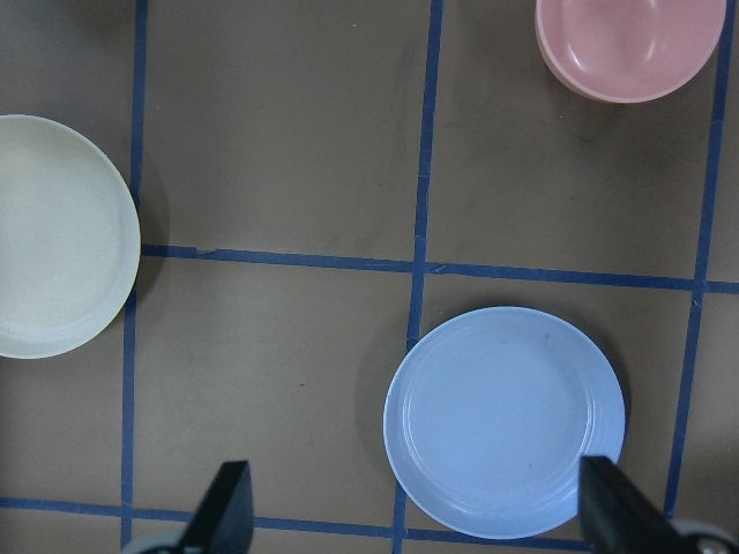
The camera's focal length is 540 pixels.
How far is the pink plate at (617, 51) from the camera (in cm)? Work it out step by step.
Physical size ≈ 12.7 cm
Edges: (542, 51), (711, 51)
Size in the image = 711 - 542 = 169 px
Depth = focal length * physical size / size in the image = 540 * 12.7 / 169 = 40.6 cm
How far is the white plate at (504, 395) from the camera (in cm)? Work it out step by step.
Physical size ≈ 20.2 cm
Edges: (430, 515), (572, 326)
Size in the image = sqrt((572 - 430)^2 + (515 - 326)^2) = 236 px
Depth = focal length * physical size / size in the image = 540 * 20.2 / 236 = 46.2 cm
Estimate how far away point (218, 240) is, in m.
0.463
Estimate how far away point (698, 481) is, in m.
0.473
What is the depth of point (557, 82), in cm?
44.5
